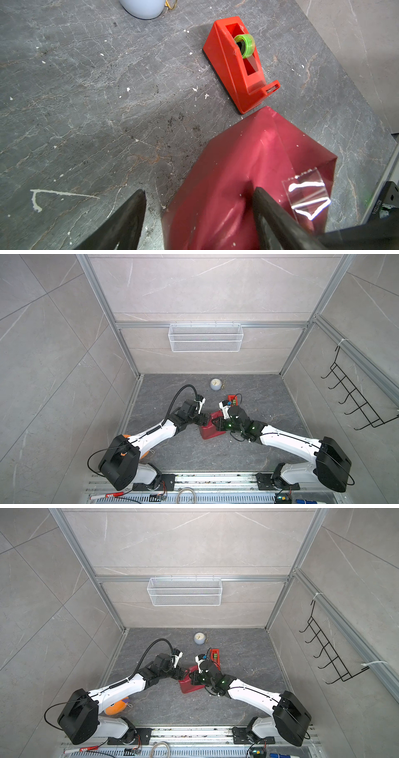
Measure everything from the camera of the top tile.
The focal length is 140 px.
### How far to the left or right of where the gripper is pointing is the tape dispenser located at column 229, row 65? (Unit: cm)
Roughly 5.6 centimeters right.

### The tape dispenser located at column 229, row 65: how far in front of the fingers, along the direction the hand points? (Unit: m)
I'd say 0.198 meters.

